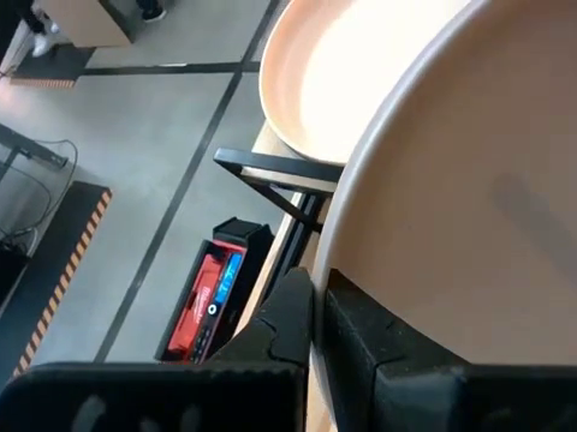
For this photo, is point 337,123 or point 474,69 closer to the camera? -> Point 474,69
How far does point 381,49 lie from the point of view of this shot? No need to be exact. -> 11in
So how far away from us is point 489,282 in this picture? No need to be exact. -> 5in
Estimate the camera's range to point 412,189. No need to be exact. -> 5in
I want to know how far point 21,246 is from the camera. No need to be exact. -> 98in
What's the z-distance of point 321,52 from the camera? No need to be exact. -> 12in
